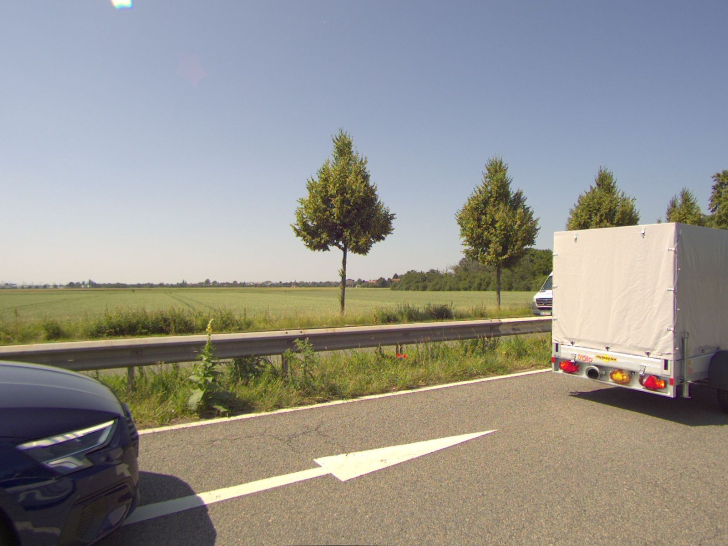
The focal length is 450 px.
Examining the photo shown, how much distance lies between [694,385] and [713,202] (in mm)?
63683

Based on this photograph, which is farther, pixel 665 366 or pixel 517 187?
pixel 517 187

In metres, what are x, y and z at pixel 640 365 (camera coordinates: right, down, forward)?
(3.01, 0.97, 5.05)

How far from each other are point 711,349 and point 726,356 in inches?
5.9

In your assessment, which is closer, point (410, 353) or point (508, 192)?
point (410, 353)

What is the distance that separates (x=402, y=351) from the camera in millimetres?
6740

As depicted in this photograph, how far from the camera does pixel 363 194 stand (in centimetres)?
2314

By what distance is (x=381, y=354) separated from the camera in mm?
7745

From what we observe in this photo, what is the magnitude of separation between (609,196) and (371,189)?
76.3 feet

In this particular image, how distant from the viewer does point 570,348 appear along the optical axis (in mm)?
5756

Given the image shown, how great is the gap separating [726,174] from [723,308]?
224 feet

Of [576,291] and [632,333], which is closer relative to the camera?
[632,333]

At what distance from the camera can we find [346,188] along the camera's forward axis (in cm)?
2186

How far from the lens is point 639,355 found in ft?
16.6

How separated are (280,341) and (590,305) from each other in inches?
155

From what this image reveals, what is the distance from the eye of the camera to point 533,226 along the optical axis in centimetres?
3052

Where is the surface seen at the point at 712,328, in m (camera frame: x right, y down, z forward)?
(4.04, 0.63, 5.43)

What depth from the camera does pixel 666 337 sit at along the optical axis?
4.85 metres

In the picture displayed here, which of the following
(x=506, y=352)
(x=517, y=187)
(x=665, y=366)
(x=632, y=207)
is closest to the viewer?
(x=665, y=366)

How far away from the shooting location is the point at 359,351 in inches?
295

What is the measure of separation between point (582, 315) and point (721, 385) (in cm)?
152

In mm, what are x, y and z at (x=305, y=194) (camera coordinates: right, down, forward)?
(-3321, -4242, 25044)

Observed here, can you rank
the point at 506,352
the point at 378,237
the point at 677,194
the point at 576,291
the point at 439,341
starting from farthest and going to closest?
the point at 677,194 → the point at 378,237 → the point at 439,341 → the point at 506,352 → the point at 576,291
